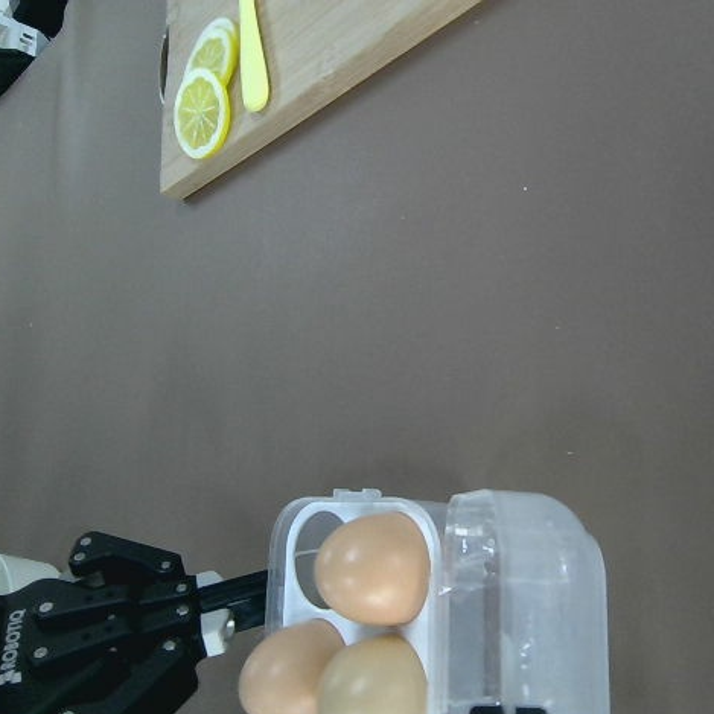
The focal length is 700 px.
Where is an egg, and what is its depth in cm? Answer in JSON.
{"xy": [373, 562], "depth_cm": 25.9}
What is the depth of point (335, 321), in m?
0.379
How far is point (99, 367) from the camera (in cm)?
56.4
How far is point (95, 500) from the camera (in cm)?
53.3
